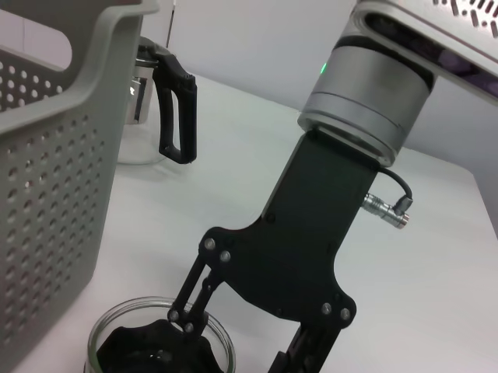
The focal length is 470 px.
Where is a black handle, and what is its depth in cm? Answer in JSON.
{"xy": [170, 75], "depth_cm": 46.1}
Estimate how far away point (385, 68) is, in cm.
21.5
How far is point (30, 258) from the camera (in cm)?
22.9
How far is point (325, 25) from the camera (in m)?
0.806
